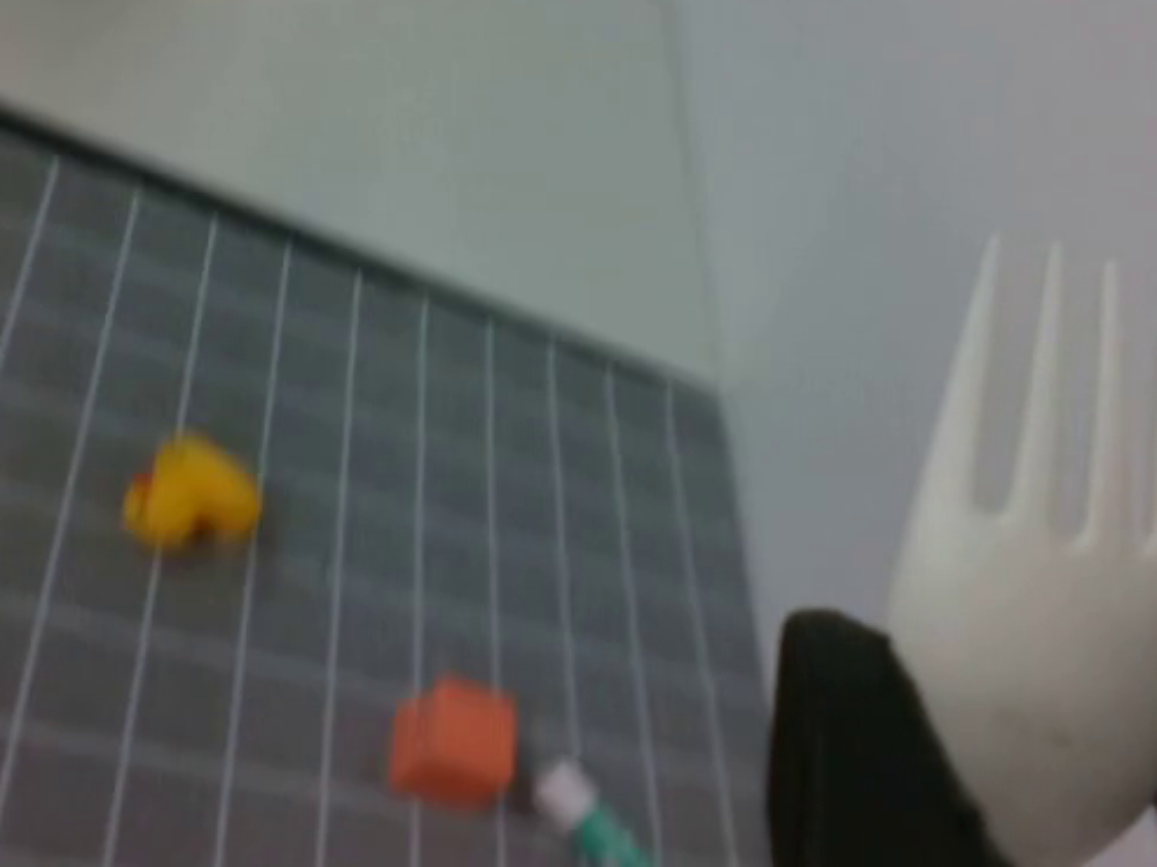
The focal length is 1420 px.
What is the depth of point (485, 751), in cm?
54.4
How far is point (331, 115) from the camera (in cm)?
78.5
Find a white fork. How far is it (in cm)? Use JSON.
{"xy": [1041, 643], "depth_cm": 11.6}
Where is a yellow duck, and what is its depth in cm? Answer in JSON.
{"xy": [197, 490], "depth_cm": 57.8}
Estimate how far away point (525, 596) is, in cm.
63.9
